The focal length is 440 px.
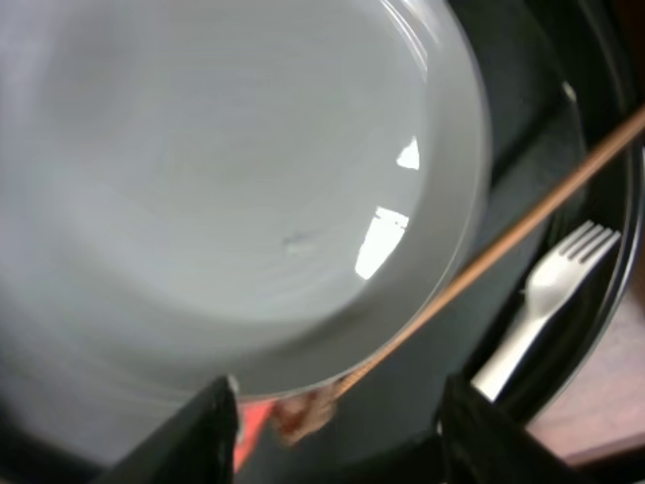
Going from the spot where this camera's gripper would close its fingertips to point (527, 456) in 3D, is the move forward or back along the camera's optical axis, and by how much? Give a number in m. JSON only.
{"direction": "back", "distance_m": 0.036}

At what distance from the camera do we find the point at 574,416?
293mm

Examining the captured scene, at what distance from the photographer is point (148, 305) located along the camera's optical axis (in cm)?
21.7

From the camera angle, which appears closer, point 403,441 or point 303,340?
point 303,340

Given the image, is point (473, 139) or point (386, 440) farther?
point (386, 440)

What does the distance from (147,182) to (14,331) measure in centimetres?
10.7

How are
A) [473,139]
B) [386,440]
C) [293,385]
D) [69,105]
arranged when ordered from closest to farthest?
[69,105], [473,139], [293,385], [386,440]

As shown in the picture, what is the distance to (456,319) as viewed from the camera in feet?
0.784

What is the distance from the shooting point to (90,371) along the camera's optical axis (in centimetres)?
23.4

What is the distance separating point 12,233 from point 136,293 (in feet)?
0.187

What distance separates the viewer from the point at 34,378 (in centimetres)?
23.4

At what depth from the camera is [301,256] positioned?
0.691 feet

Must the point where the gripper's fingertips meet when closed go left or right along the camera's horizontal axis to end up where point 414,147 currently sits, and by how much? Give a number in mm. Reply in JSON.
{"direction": "right", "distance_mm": 37}

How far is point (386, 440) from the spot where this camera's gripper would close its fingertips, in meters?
0.214

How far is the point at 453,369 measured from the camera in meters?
0.257

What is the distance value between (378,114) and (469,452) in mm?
142

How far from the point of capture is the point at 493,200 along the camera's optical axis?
206mm

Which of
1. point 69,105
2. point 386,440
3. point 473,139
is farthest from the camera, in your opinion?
point 386,440

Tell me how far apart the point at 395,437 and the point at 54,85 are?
26.4 cm

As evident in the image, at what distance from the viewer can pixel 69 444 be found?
254 mm

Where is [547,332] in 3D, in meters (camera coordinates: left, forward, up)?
(-0.128, 0.241, -0.052)

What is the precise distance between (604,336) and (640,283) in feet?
0.132

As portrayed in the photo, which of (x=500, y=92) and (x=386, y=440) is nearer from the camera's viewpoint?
(x=500, y=92)

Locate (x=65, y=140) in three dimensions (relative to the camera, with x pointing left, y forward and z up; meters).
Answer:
(0.102, 0.177, 0.040)

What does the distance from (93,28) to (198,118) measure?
0.046 meters

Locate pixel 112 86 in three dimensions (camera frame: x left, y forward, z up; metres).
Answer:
(0.079, 0.168, 0.059)

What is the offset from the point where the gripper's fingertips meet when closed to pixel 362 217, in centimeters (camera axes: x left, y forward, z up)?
(-1.5, 10.9, 4.5)
